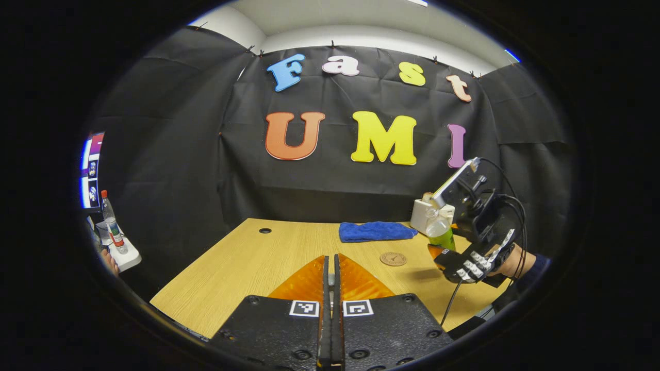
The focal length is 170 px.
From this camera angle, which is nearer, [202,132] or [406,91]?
[202,132]

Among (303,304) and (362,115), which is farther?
(362,115)

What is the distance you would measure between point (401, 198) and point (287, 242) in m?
0.57

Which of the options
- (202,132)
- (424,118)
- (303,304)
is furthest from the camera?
(424,118)

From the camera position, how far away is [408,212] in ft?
2.54

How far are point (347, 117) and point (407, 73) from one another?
1.974 ft

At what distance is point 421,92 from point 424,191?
0.69 metres

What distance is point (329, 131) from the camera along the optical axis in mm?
770

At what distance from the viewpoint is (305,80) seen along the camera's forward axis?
0.77 meters

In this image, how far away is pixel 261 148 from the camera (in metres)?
0.76

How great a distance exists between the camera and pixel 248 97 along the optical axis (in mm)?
750

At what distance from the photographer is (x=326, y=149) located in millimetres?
768

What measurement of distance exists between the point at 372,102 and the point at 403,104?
0.19 metres

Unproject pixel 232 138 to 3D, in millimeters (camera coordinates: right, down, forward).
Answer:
(-517, -308, 740)

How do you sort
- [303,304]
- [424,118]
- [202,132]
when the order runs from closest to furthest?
[303,304], [202,132], [424,118]

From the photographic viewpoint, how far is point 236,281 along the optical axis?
0.28 meters

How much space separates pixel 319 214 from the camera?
2.552ft

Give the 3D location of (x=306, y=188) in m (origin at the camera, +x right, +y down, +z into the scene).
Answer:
(-0.105, -0.004, 0.764)

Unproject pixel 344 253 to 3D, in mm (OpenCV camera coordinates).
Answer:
(51, 238, 495)

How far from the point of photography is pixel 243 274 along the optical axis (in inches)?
12.61

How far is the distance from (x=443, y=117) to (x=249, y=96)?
116.3cm

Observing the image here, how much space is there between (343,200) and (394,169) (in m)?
0.30

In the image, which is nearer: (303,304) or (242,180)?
(303,304)
